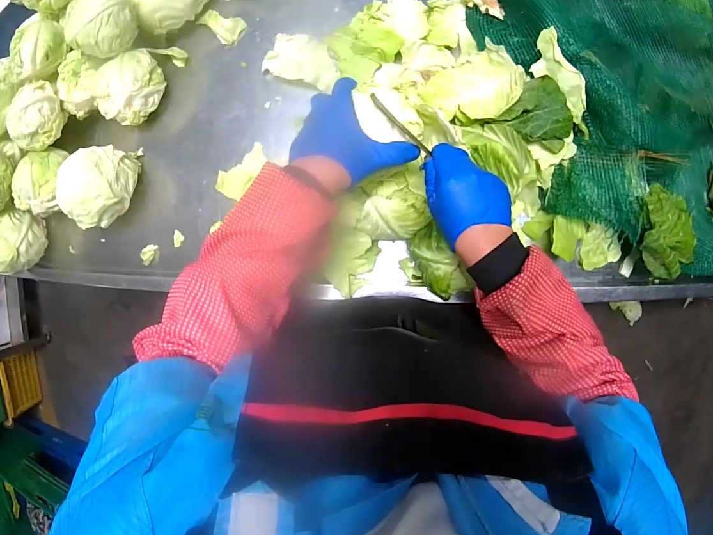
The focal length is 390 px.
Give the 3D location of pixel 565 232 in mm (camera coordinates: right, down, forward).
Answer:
(273, -42, 460)

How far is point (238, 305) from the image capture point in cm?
33.0

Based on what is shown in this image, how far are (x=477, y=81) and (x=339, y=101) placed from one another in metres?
0.180

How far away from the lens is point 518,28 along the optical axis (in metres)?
0.431

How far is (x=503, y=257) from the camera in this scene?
1.245ft

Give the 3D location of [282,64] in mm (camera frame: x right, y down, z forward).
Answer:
(-98, -280, 485)

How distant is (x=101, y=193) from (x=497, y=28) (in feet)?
1.943

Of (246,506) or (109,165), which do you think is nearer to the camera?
(246,506)

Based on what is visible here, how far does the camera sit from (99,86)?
429mm

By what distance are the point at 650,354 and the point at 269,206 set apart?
5.045 ft

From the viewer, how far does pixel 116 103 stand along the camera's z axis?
1.466 ft

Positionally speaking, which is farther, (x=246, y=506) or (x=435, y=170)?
(x=435, y=170)

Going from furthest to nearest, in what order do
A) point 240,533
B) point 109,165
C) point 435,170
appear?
point 109,165 > point 435,170 > point 240,533

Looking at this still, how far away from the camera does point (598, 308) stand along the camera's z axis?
127.0 centimetres

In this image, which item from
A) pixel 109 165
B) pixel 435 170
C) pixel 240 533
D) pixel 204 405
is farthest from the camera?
pixel 109 165

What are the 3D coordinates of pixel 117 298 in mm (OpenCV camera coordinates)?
(-909, 127, 1301)

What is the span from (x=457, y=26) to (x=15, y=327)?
1861 millimetres

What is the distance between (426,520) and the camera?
16.3cm

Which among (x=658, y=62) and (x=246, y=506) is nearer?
(x=246, y=506)

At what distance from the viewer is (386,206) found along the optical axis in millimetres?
448

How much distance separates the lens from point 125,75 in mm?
428

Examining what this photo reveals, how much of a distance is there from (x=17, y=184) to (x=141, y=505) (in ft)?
1.876

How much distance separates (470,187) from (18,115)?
61.9 cm
